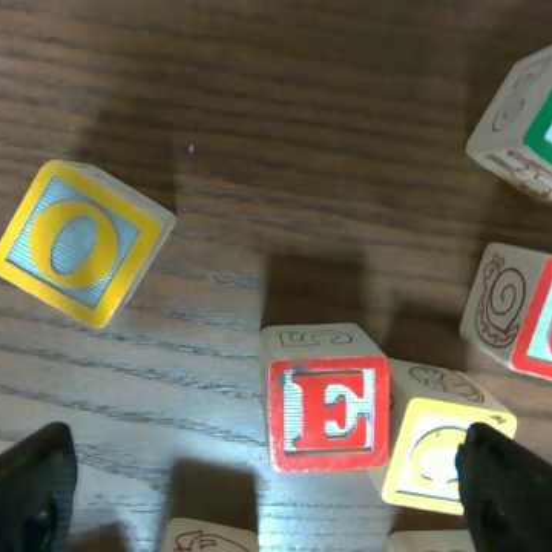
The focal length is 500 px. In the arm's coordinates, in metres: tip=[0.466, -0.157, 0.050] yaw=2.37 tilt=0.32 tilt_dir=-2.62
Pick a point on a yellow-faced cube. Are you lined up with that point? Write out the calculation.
Yellow-faced cube: pixel (440, 400)
Going straight down, the gripper lands at: (243, 362)
Offset right in the picture ~ 0.047 m
Offset up in the picture ~ -0.001 m
Picture right, in the arm's axes = (cos(yaw), sin(yaw)) = (cos(2.37), sin(2.37)) = (-0.717, 0.697)
Picture up, in the arm's axes = (-sin(yaw), cos(yaw)) = (-0.697, -0.717)
Move = offset right * picture right + offset up * picture up = 0.047 * (-0.717, 0.697) + (-0.001) * (-0.697, -0.717) = (-0.033, 0.033) m
Target = tip + move = (0.466, -0.157) + (-0.033, 0.033) = (0.433, -0.124) m
Distance to move = sqrt((-0.033)**2 + 0.033**2) = 0.047 m
Lined up (within 0.02 m)? 0.047 >= 0.02, so no
